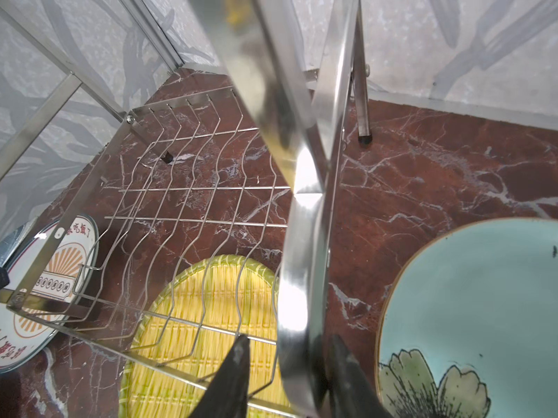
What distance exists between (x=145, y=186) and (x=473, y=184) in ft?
1.41

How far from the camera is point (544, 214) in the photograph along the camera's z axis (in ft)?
0.60

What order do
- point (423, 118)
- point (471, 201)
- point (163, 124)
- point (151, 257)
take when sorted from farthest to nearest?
point (163, 124)
point (151, 257)
point (423, 118)
point (471, 201)

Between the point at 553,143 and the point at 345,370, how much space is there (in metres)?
0.28

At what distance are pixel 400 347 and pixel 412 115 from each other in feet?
0.74

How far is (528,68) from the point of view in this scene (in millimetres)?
214

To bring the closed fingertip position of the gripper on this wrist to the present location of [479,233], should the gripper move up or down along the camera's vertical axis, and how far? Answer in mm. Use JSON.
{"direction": "up", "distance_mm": 34}

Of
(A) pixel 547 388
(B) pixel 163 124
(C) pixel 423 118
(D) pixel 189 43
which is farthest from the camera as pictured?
(D) pixel 189 43

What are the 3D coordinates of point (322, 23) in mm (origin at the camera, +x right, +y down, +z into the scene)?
(57, -226, 307)

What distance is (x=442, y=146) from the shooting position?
0.775ft

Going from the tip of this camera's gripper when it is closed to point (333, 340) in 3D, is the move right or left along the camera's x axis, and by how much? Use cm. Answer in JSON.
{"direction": "right", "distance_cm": 1.8}

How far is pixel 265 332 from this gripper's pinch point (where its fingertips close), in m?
0.12

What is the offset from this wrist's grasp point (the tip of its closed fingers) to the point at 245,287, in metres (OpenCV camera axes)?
(-0.033, 0.019, 0.131)

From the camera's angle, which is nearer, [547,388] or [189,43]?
[547,388]

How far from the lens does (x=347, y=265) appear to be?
21.7cm

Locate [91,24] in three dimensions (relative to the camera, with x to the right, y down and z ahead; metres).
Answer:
(-0.376, -0.348, 0.487)

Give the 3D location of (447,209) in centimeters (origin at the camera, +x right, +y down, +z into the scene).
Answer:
(15.2, 0.0, 20.7)

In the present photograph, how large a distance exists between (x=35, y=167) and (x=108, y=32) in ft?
1.00

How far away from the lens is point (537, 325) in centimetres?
15.1

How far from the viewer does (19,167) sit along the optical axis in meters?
0.49

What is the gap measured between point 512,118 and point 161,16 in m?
0.63

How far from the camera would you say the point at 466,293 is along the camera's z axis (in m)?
0.17

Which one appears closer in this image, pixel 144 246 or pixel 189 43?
pixel 144 246

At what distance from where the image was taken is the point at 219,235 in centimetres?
28.6

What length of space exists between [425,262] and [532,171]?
12.8 centimetres

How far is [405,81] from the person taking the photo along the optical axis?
293 millimetres

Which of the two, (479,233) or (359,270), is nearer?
(479,233)
